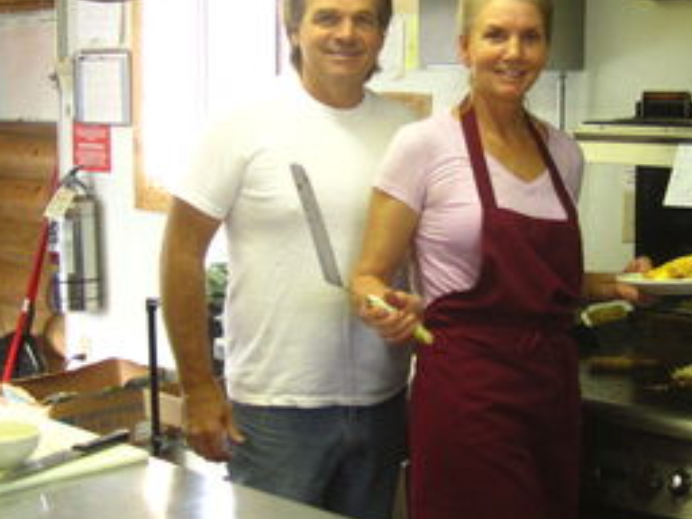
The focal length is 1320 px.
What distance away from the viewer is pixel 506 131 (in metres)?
2.39

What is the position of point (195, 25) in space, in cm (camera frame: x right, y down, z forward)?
(-52, -82, 466)

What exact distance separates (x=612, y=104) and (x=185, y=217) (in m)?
1.28

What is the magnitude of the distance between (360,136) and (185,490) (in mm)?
790

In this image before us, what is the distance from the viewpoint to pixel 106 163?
5.01m

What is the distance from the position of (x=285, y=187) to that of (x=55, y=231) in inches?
113

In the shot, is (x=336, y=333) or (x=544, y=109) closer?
(x=336, y=333)

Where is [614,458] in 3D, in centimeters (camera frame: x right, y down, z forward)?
(51, 38, 250)

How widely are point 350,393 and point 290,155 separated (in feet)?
1.47

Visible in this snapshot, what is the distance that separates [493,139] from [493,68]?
0.14 metres

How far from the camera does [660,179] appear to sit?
310 centimetres

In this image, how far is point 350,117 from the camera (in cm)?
249

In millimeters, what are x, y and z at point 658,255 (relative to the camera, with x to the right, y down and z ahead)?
(748, -10, 3128)

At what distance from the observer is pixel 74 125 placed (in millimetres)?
5153

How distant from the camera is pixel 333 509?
8.16ft

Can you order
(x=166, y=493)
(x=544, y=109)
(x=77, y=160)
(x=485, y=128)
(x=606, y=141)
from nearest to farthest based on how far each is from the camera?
(x=166, y=493), (x=485, y=128), (x=606, y=141), (x=544, y=109), (x=77, y=160)

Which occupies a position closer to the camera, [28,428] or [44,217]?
[28,428]

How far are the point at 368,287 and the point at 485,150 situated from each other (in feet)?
1.14

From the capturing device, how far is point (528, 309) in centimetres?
229

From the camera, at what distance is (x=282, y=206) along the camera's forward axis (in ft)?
7.92

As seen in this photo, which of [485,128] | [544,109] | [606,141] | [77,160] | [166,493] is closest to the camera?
[166,493]

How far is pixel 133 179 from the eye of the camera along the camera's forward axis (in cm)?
489

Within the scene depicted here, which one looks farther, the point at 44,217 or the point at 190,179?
the point at 44,217
